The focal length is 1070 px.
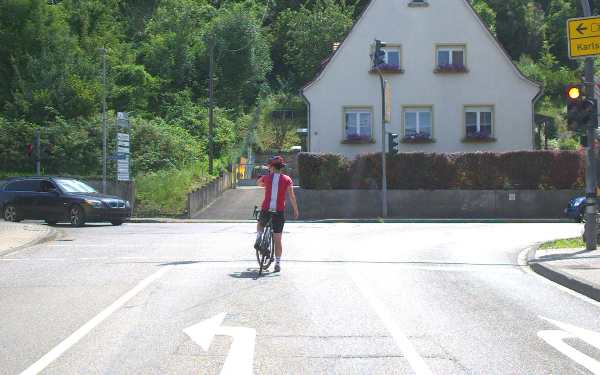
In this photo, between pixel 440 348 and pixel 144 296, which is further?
pixel 144 296

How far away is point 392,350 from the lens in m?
8.95

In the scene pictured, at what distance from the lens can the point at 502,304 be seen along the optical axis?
12006mm

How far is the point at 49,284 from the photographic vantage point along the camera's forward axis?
1388 cm

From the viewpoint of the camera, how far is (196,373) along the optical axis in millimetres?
7729

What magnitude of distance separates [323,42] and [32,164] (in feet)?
100

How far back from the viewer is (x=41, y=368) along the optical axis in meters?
7.96

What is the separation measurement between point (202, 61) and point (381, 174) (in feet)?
87.1

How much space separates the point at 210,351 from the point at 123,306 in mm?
2923

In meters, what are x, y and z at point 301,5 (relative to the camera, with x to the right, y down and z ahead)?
(0.28, -13.06, 79.06)

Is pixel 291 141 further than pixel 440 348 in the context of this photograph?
Yes

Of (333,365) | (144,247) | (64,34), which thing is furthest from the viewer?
(64,34)

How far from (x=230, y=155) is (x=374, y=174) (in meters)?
14.8

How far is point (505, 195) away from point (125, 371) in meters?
33.5

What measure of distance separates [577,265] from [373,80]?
30777 mm

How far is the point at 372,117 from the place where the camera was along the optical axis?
46.4 m

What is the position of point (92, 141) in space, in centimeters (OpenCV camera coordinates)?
(-844, -173, 4406)

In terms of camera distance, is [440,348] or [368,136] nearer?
[440,348]

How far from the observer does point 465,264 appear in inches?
669

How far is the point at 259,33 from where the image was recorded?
214ft

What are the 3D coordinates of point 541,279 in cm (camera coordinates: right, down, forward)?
(341, 134, 1502)

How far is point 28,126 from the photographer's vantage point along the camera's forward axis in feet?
148

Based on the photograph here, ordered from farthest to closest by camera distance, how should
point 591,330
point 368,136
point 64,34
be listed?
1. point 64,34
2. point 368,136
3. point 591,330
